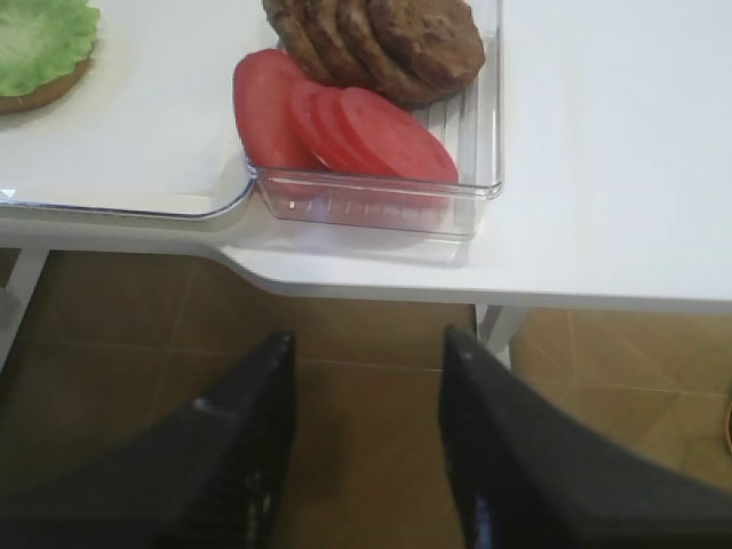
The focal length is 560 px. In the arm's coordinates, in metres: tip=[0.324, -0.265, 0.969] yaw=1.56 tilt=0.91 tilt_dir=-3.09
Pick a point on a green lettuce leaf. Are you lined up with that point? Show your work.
Green lettuce leaf: pixel (47, 34)
Spot straight below the gripper: (392, 501)
Offset right in the image ~ -0.225 m
Offset up in the image ~ 0.288 m
Image right, in the arm's axes = (cos(yaw), sin(yaw)) = (cos(1.56), sin(1.56)) = (0.011, 1.000)
Image up, in the arm's axes = (-sin(yaw), cos(yaw)) = (-1.000, 0.011)
Move = offset right * image right + offset up * image up = -0.225 * (0.011, 1.000) + 0.288 * (-1.000, 0.011) = (-0.290, -0.222) m
Target = tip + move = (0.324, -0.265) + (-0.290, -0.222) = (0.034, -0.487) m
Distance to move = sqrt((-0.290)**2 + (-0.222)**2) = 0.365 m
Lined up (within 0.02 m)? 0.365 >= 0.02, so no
